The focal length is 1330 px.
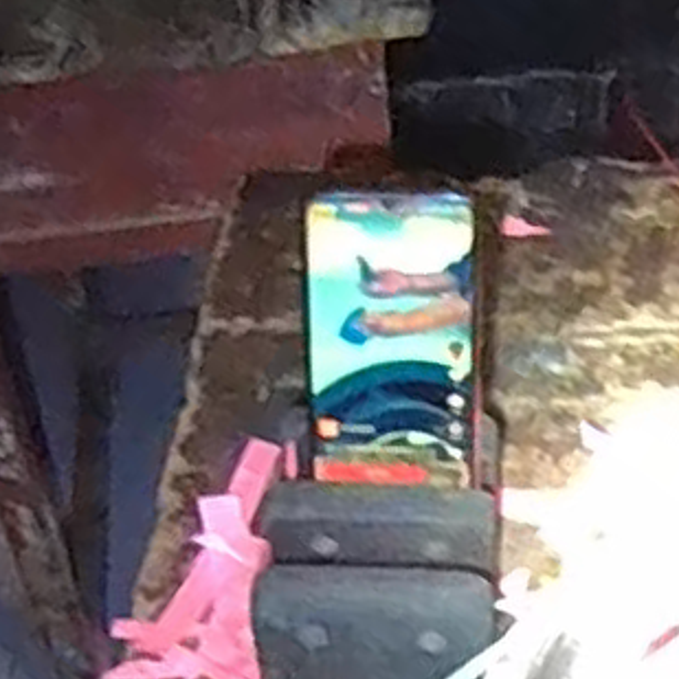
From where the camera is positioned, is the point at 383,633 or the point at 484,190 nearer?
the point at 383,633

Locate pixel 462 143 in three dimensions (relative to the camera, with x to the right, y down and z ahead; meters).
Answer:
(0.126, -0.200, 1.347)

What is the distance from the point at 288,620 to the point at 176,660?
8.8 cm

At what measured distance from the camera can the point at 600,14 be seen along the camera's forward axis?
130.6 centimetres

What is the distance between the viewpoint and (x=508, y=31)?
4.372ft

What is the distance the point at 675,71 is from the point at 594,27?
0.096m

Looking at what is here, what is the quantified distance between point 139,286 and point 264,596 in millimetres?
1025

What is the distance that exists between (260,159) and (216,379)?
0.195 meters

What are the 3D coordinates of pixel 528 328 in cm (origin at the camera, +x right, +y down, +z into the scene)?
(11.1, -0.6, 77.7)

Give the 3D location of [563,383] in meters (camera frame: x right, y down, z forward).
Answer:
(0.126, 0.025, 0.742)

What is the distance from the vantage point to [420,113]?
1.329m

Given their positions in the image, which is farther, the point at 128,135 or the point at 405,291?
the point at 128,135

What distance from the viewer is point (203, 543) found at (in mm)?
672

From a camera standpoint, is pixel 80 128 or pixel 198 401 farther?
pixel 80 128

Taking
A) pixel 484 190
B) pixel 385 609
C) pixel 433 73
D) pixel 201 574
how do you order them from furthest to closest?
pixel 433 73, pixel 484 190, pixel 201 574, pixel 385 609

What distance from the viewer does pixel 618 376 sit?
74.4 centimetres

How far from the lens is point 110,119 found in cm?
88.6

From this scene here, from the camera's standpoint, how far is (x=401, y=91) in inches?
51.65

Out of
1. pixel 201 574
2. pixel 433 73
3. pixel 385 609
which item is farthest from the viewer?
pixel 433 73

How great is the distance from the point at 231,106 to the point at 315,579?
40.4 centimetres

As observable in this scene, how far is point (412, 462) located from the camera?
61.0 cm

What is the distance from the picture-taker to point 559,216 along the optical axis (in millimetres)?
841

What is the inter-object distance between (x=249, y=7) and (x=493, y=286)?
0.757 feet
